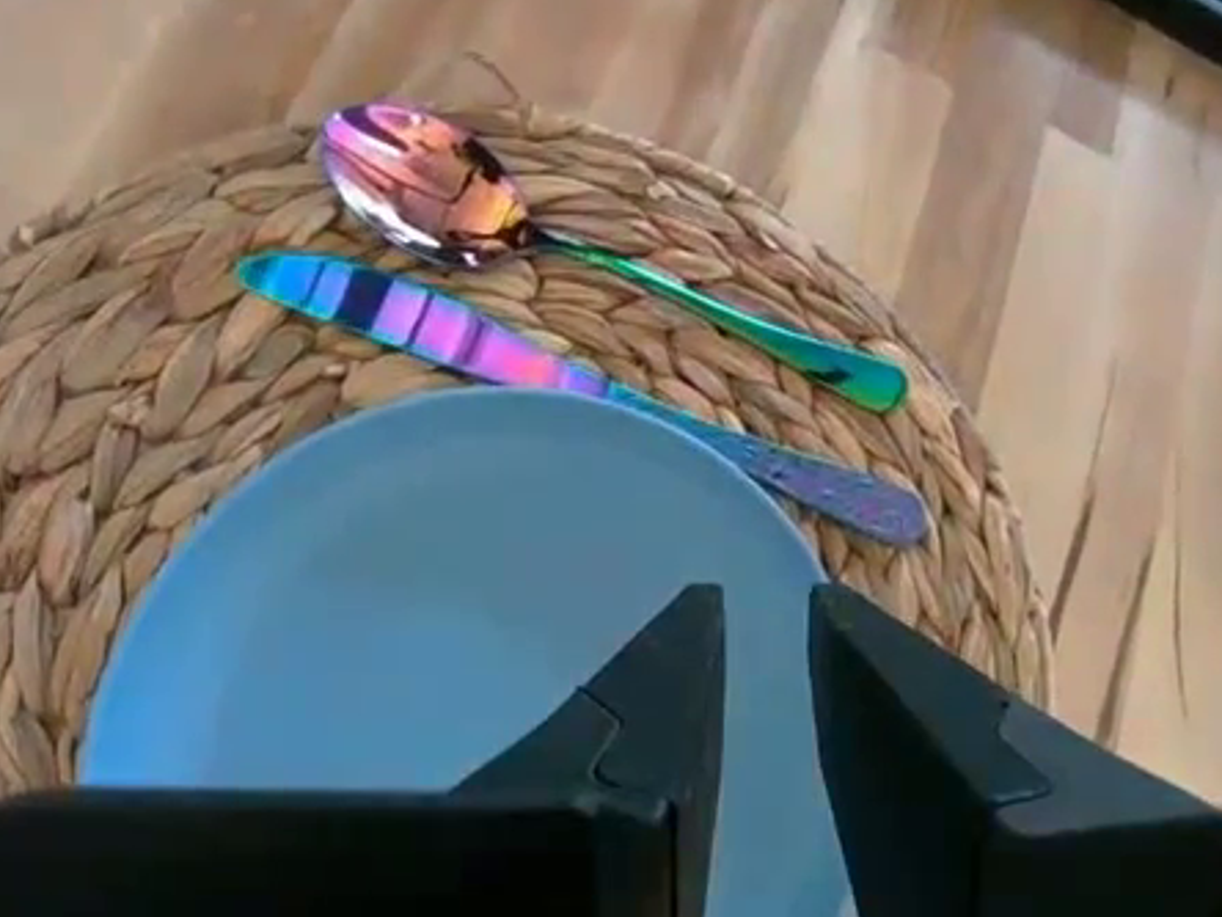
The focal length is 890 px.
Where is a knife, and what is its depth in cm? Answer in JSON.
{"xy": [339, 290], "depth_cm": 26.5}
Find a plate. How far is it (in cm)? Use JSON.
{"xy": [419, 576], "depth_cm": 25.8}
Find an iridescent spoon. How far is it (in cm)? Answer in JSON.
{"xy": [419, 177], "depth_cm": 26.8}
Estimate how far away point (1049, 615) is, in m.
0.33
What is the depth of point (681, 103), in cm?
32.7
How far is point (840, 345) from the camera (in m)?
0.31
